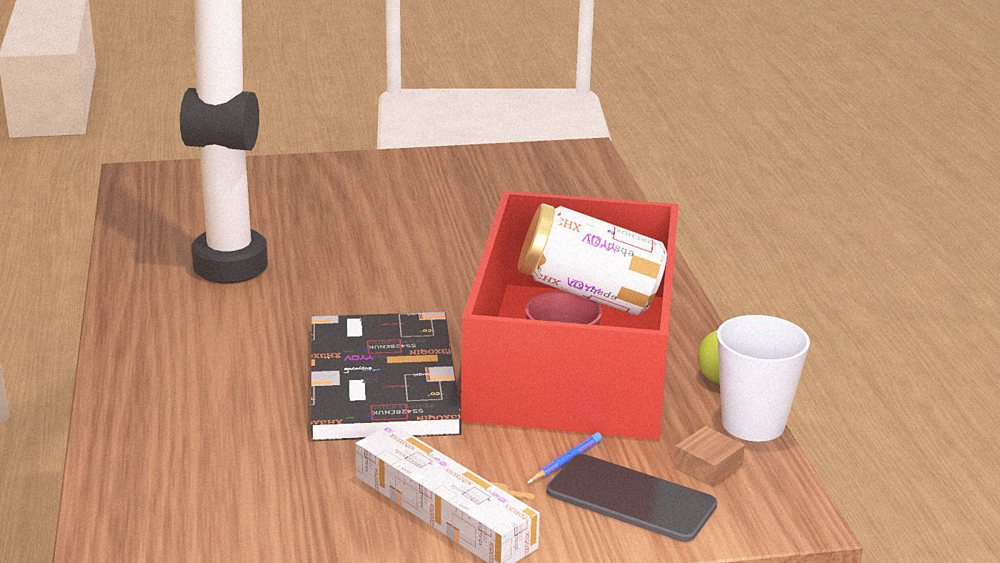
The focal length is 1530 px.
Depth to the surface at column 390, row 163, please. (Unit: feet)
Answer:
roughly 6.9 feet
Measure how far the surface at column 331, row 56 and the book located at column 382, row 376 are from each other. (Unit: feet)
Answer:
roughly 10.2 feet
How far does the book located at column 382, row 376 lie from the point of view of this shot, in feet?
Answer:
roughly 5.2 feet
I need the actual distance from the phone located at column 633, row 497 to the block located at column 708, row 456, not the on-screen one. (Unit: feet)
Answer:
roughly 0.3 feet
